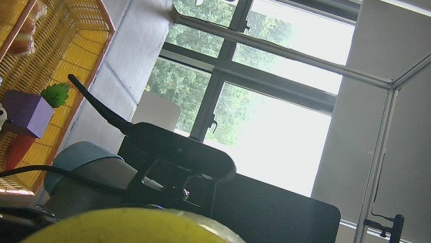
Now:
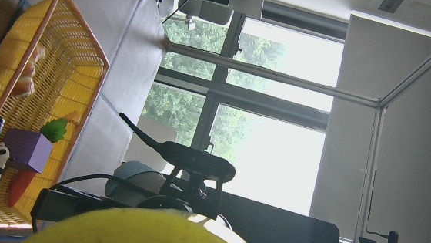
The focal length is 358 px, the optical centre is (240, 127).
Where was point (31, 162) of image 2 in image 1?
[31, 126]
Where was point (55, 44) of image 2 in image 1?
[58, 4]
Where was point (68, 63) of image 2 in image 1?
[72, 26]
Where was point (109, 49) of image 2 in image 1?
[115, 15]
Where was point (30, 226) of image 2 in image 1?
[28, 194]
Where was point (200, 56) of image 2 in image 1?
[208, 29]
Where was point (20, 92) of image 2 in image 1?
[19, 50]
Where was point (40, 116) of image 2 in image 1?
[41, 79]
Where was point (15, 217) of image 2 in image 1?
[12, 182]
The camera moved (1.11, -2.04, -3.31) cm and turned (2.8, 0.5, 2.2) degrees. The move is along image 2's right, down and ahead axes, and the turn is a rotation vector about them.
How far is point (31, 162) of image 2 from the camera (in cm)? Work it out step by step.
Match in image 1: (31, 126)
Lens distortion: small
Corrected for the turn = (31, 126) rotated by (-2.8, -0.5, -2.2) degrees = (27, 152)
Disparity in y = 152 − 162 = -10 px
Pixels from centre = 152 − 127 = 25 px
Depth = (focal length × move down − pixels from centre × move ahead) / disparity = (358 × (-2.04) − 25 × (-3.31)) / (-10) = (-730.32 − (-82.75)) / (-10) = -647.57 / (-10) = 64.8 cm
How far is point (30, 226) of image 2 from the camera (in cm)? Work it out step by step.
Match in image 1: (28, 194)
Lens distortion: small
Corrected for the turn = (28, 194) rotated by (-2.8, -0.5, -2.2) degrees = (25, 221)
Disparity in x = 25 − 30 = -5 px, too small to triangulate
Depth ≈ 71.8 cm
